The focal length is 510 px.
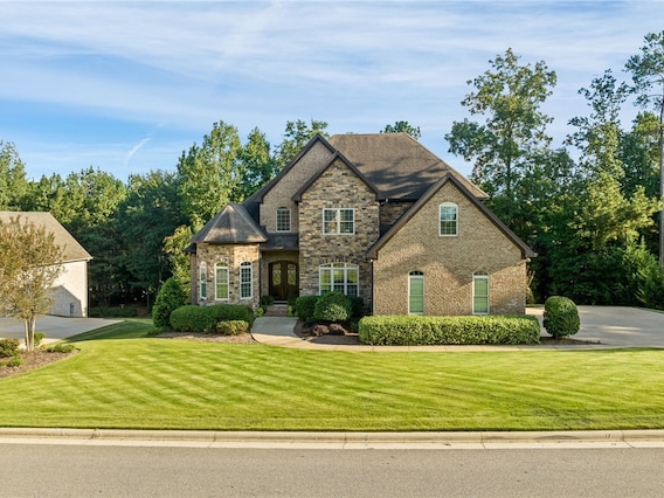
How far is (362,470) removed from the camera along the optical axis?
8663 millimetres

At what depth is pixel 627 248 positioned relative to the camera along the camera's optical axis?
117 feet

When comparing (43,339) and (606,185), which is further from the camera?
(606,185)

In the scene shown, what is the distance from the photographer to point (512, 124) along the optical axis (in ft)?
127

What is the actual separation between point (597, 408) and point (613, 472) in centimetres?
281

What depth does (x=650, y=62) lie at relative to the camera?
1626 inches

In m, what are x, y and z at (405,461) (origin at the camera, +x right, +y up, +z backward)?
(1.31, -3.79, -9.04)

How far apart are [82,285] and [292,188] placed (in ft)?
64.2

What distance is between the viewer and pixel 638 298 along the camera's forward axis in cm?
3370

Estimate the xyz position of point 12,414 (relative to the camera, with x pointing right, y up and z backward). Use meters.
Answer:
(-7.21, -3.73, -11.61)

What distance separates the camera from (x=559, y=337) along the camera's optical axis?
20.7 m

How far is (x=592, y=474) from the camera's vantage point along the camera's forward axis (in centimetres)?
833

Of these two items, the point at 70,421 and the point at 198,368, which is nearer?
the point at 70,421

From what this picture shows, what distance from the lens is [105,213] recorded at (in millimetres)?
55337

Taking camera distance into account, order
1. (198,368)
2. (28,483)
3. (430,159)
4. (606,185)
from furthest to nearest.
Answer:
(606,185) → (430,159) → (198,368) → (28,483)

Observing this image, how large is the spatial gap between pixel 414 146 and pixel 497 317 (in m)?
13.6

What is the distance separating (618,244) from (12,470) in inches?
1572

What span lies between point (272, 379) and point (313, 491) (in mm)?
6428

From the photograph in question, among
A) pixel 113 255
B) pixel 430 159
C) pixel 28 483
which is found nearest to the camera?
pixel 28 483

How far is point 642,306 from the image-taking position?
33972 millimetres

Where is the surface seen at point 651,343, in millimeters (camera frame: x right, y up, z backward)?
(12522, -3685, -19617)

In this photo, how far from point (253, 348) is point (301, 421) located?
886cm

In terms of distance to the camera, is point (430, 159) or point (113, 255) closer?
point (430, 159)
